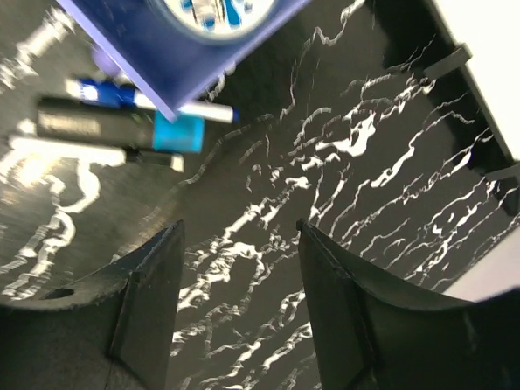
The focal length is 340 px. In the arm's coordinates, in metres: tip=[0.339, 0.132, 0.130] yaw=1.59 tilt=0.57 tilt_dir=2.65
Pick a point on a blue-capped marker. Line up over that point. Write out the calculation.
Blue-capped marker: at (105, 93)
Where the gripper would land: (193, 152)
Error right in the picture: about -0.055 m
Error up in the picture: about 0.047 m
Picture right, in the arm's axes = (cos(yaw), sin(yaw)) = (cos(1.59), sin(1.59)) = (-0.019, 1.000)
Picture up, in the arm's axes = (-sin(yaw), cos(yaw)) = (-1.000, -0.019)
Move = error right * picture right + error up * picture up = -0.055 * (-0.019, 1.000) + 0.047 * (-1.000, -0.019) = (-0.046, -0.056) m
Target = tip + move = (0.339, 0.132) + (-0.046, -0.056) = (0.293, 0.076) m
Distance to move = sqrt((-0.046)^2 + (-0.056)^2) = 0.072 m
Already lined up (within 0.02 m)? 0.072 >= 0.02, so no
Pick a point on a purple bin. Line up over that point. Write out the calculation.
Purple bin: at (173, 66)
Where the gripper would land: (193, 152)
Error right in the picture: about -0.012 m
Error up in the picture: about 0.062 m
Picture right, in the arm's axes = (cos(yaw), sin(yaw)) = (cos(1.59), sin(1.59)) = (-0.019, 1.000)
Picture up, in the arm's axes = (-sin(yaw), cos(yaw)) = (-1.000, -0.019)
Move = error right * picture right + error up * picture up = -0.012 * (-0.019, 1.000) + 0.062 * (-1.000, -0.019) = (-0.062, -0.013) m
Target = tip + move = (0.339, 0.132) + (-0.062, -0.013) = (0.277, 0.119) m
Distance to move = sqrt((-0.062)^2 + (-0.013)^2) = 0.063 m
Already lined up (within 0.02 m)? 0.063 >= 0.02, so no
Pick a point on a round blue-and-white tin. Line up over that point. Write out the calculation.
Round blue-and-white tin: at (219, 5)
Where the gripper would land: (193, 152)
Error right in the picture: about 0.005 m
Error up in the picture: about 0.091 m
Picture right, in the arm's axes = (cos(yaw), sin(yaw)) = (cos(1.59), sin(1.59)) = (-0.019, 1.000)
Picture up, in the arm's axes = (-sin(yaw), cos(yaw)) = (-1.000, -0.019)
Move = error right * picture right + error up * picture up = 0.005 * (-0.019, 1.000) + 0.091 * (-1.000, -0.019) = (-0.091, 0.003) m
Target = tip + move = (0.339, 0.132) + (-0.091, 0.003) = (0.248, 0.135) m
Distance to move = sqrt((-0.091)^2 + 0.003^2) = 0.091 m
Already lined up (within 0.02 m)? 0.091 >= 0.02, so no
